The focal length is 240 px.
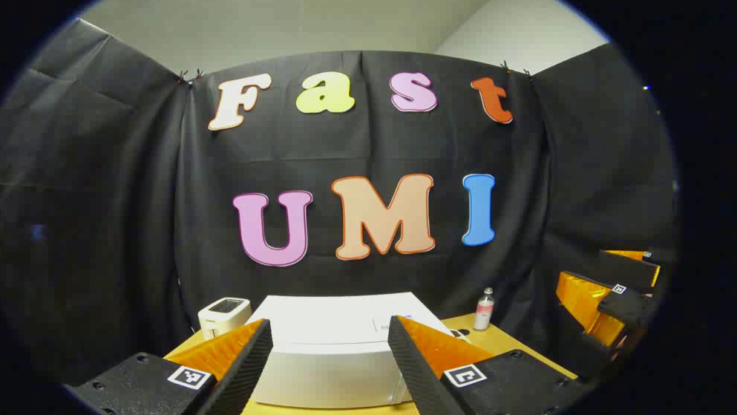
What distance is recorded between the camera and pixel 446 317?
0.791m

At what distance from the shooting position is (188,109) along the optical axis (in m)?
0.746

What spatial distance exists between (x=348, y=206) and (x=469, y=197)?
441 millimetres

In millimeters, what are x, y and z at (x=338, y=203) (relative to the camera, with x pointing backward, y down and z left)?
(-789, -17, 99)

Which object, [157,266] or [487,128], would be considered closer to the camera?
[157,266]

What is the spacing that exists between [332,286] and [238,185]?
53.7 centimetres

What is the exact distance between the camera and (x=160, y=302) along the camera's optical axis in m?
0.578

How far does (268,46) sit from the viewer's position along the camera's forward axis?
1.111 meters

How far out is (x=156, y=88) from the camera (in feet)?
1.821

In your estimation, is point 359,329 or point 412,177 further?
point 412,177

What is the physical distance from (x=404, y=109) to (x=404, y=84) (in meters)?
0.147

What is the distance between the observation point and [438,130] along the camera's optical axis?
0.844 m

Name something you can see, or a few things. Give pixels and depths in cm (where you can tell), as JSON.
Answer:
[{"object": "small clear bottle", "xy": [484, 309]}, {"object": "white box-shaped microwave oven", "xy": [327, 358], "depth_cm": 30.6}]

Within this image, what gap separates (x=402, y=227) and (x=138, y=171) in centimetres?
98.4

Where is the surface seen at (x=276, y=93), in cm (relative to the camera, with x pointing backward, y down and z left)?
(-80.8, -53.1, 34.9)

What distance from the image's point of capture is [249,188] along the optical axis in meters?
0.777

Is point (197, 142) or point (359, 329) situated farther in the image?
point (197, 142)

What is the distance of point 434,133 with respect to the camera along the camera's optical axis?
0.842m
